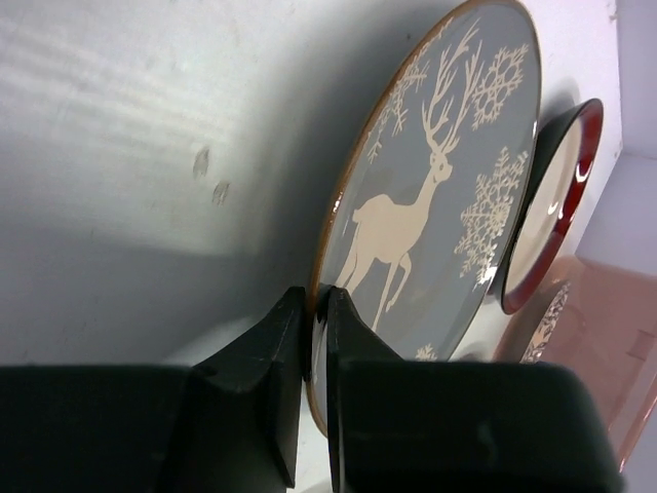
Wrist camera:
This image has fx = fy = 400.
Q1. I want to know how far pixel (31, 111) is from the camera. (Unit: centimeters) Answer in JSON.
A1. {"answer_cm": 7.5}

Q2. Is pixel (359, 31) nearer to the camera than pixel (582, 411), or the other way round? Answer in JSON.
A2. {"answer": "pixel (582, 411)"}

Q3. Is pixel (84, 297) or pixel (353, 71) the nearer one? Answer in JSON.
A3. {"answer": "pixel (84, 297)"}

Q4. Between pixel (94, 241) and pixel (253, 134), which is at greater depth? Answer in JSON.
A4. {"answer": "pixel (253, 134)"}

